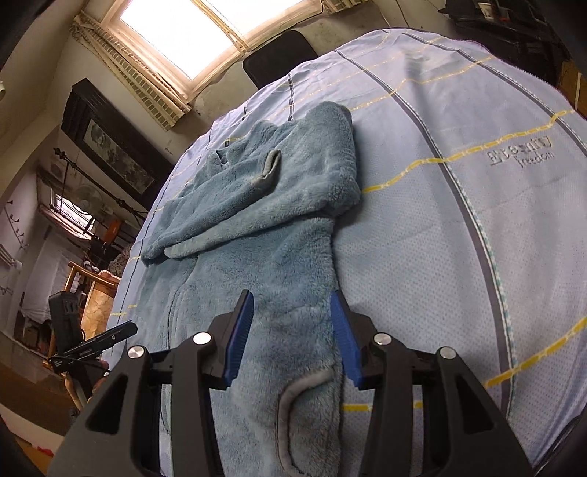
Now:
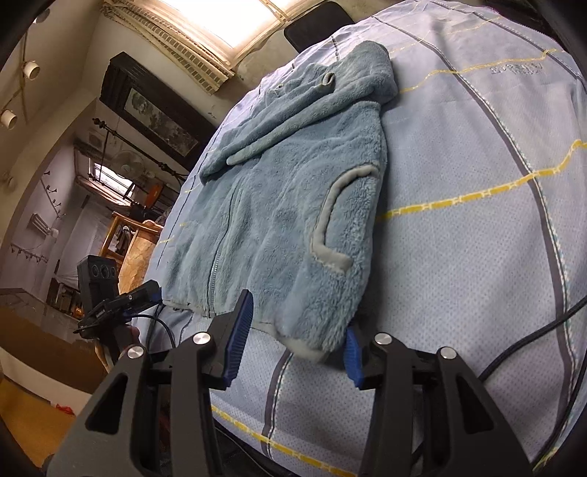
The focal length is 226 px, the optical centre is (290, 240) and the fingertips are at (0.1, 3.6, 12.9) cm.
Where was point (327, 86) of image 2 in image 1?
[268, 179]
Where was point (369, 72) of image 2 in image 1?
[324, 164]
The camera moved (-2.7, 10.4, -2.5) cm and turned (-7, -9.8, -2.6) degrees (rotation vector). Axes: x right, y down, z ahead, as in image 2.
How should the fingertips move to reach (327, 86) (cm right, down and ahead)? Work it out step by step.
Match in image 1: (268, 179)
Lens distortion: too large to triangulate
Depth by eye ≈ 22.9 cm
Right of the camera ≈ 4.6 cm
Down from the camera ≈ -18.9 cm
From the fingertips = (right, down, depth) - fingertips = (4.6, -18.9, 22.9) - (0.1, 3.6, 12.9) = (4.5, -22.5, 10.0) cm
Between the fingers? no
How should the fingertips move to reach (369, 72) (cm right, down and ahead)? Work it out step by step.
Match in image 1: (324, 164)
Lens distortion: too large to triangulate
Depth by eye ≈ 18.9 cm
Right of the camera ≈ 8.9 cm
Down from the camera ≈ -18.6 cm
From the fingertips = (right, down, depth) - fingertips = (8.9, -18.6, 18.9) - (0.1, 3.6, 12.9) = (8.8, -22.2, 6.0) cm
Between the fingers? no
